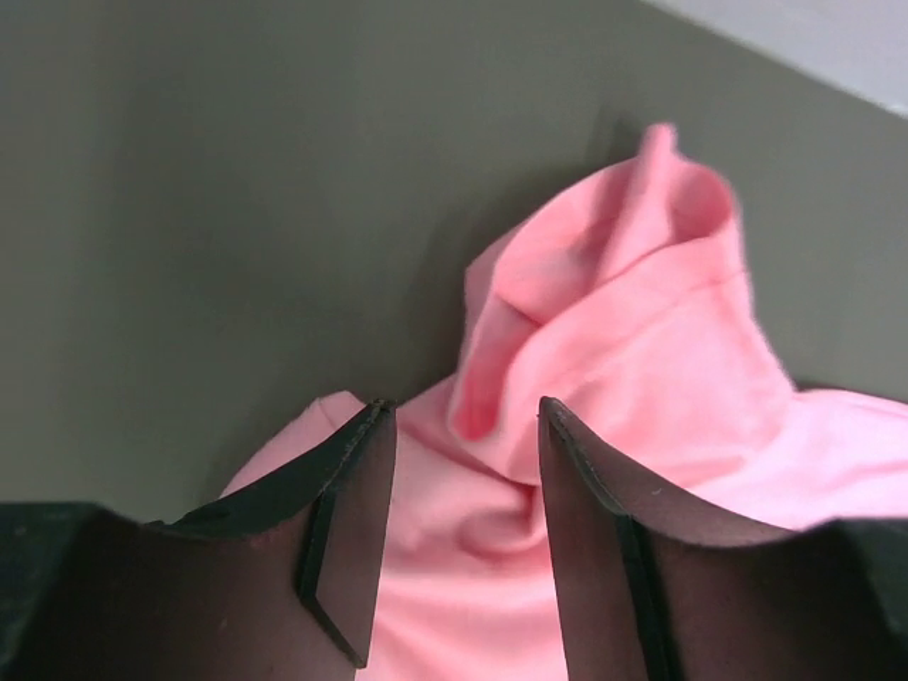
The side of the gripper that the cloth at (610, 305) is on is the right.
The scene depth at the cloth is 188mm.
